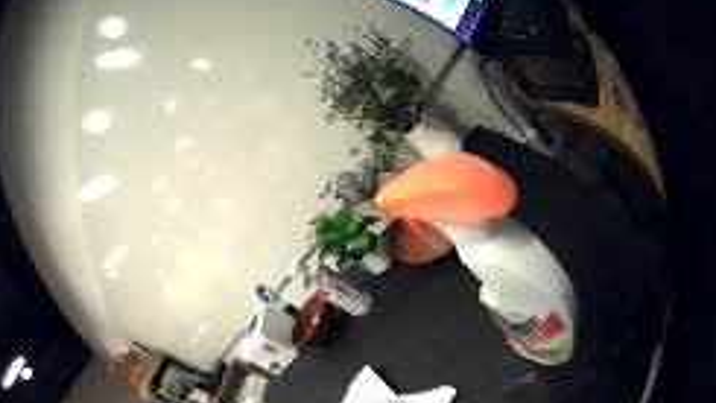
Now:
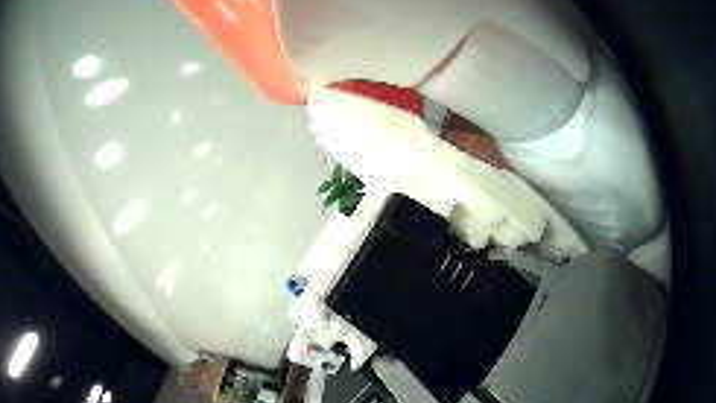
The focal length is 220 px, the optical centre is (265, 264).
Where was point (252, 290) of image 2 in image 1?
[210, 290]
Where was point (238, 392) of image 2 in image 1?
[172, 388]
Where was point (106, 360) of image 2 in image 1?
[32, 334]
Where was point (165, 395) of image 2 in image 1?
[85, 384]
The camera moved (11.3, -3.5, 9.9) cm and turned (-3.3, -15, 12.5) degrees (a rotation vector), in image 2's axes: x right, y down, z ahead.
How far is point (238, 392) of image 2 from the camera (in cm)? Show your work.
In image 1: (172, 388)
Lens distortion: too large to triangulate
Estimated depth ≈ 153.8 cm
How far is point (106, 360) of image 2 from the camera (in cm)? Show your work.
In image 1: (32, 334)
Lens distortion: too large to triangulate
Estimated depth ≈ 376.3 cm
